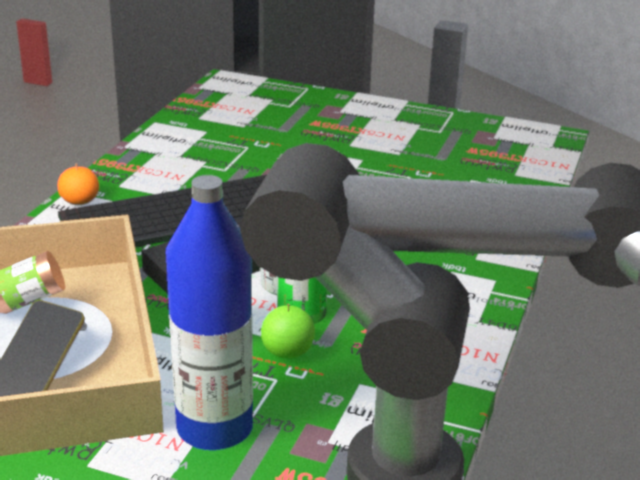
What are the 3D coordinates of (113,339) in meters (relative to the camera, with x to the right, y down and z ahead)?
(-0.262, 0.126, 1.340)

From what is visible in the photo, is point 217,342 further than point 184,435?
No

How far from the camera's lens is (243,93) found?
2057mm

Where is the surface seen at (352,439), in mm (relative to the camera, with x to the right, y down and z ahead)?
(35, 216, 1143)

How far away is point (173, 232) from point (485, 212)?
2.136 ft

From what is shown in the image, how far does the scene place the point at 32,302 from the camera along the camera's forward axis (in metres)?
1.342

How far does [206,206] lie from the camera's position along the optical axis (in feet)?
3.439

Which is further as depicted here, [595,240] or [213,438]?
[213,438]

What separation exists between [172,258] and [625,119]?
339.7cm

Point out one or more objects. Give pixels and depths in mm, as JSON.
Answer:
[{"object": "phone", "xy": [38, 348], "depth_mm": 1243}]

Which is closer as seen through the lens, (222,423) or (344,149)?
(222,423)

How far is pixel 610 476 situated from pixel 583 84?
7.151 feet

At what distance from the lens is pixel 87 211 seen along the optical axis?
1599 mm

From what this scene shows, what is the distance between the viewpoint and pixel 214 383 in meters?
1.124

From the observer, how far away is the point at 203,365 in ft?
3.647

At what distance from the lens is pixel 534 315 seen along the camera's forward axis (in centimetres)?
305.8

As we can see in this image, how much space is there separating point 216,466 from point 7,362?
0.287 m

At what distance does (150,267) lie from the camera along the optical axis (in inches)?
57.45
